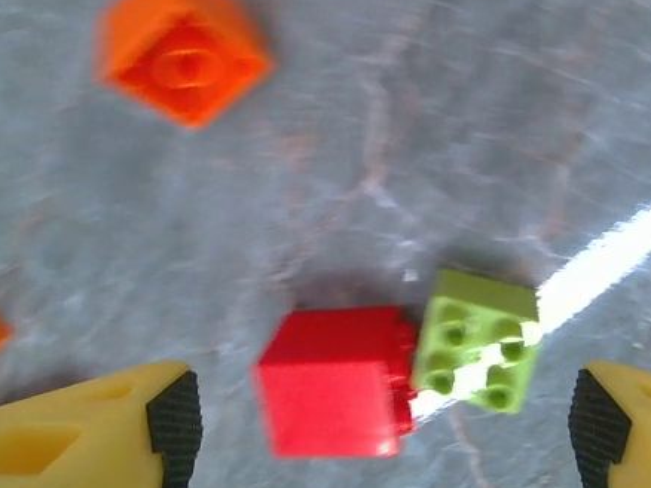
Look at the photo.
If I want to set a napkin beside the orange lego at 183,37 on the side away from the red lego at 336,380, which side of the orange lego at 183,37 is that in the image, right or left?

left

After a 180-degree roll of the camera about its lens axis, is the red lego at 336,380 pictured to the left or right of the orange lego at 183,37?

left

